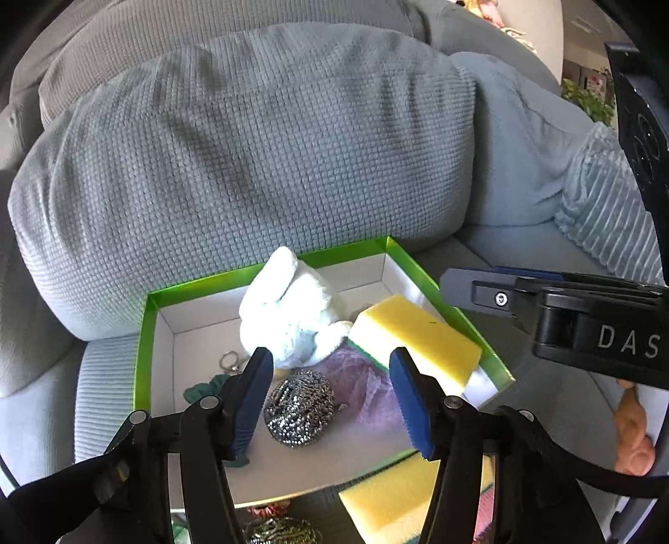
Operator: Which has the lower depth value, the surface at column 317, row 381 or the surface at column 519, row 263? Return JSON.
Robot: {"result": "surface at column 317, row 381"}
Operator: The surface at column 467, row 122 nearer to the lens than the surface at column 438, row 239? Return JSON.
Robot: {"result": true}
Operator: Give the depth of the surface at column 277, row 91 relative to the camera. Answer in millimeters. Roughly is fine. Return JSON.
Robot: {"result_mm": 189}
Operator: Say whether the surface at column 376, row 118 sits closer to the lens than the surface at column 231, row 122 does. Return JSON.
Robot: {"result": false}
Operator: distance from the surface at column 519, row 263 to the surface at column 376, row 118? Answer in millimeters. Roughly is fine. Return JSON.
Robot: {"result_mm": 337}
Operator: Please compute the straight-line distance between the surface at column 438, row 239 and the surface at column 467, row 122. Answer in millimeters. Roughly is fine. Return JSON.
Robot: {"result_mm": 184}
